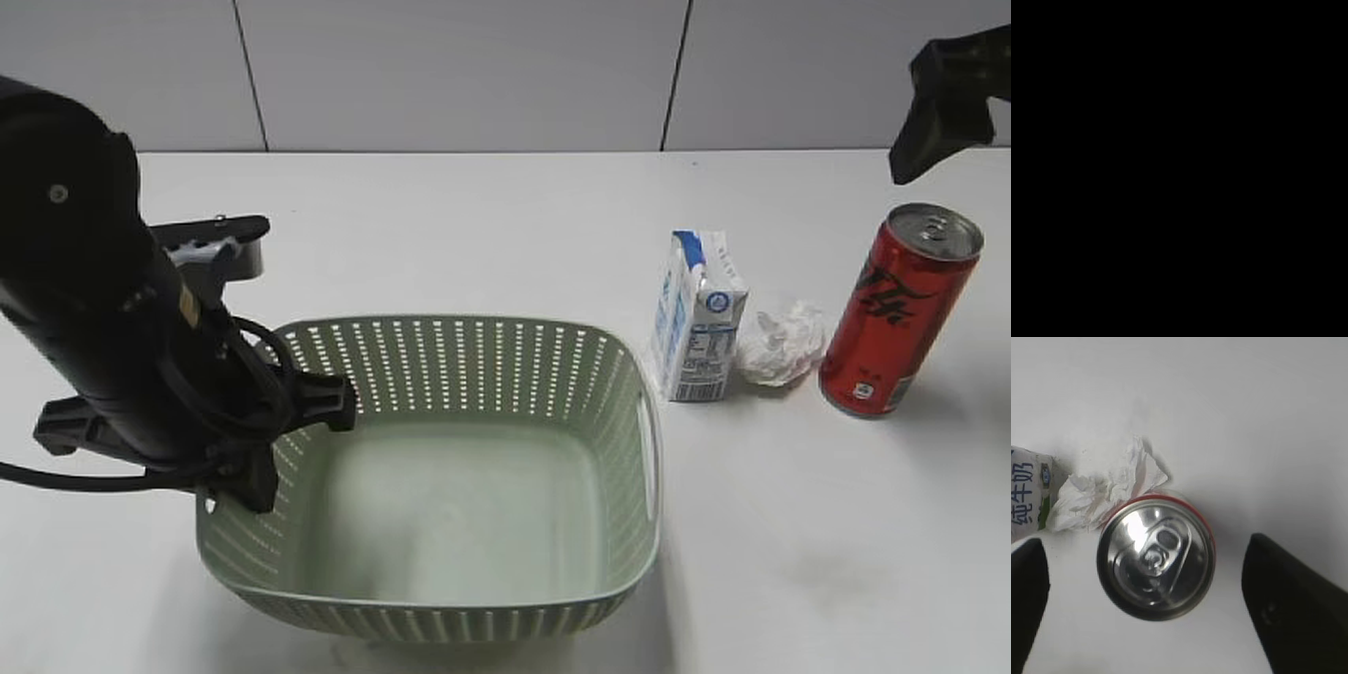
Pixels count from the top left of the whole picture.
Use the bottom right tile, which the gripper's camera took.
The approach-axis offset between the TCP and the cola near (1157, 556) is 1.1 inches.
